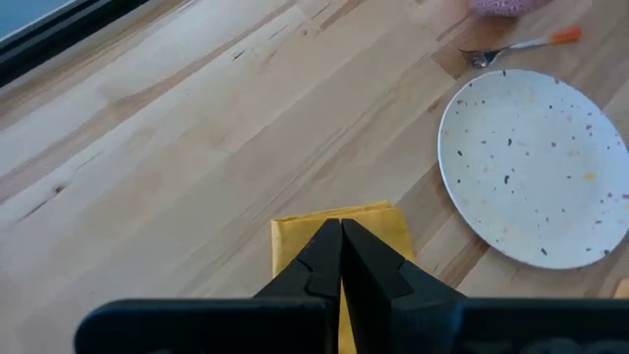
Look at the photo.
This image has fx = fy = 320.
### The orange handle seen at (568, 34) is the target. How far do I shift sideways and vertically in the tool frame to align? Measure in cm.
28.7 centimetres to the right, 9.0 centimetres up

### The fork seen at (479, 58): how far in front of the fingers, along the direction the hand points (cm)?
27.8 centimetres

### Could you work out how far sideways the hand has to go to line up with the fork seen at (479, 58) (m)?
0.168 metres to the right

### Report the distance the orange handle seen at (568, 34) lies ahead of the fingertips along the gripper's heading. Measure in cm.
31.4 centimetres

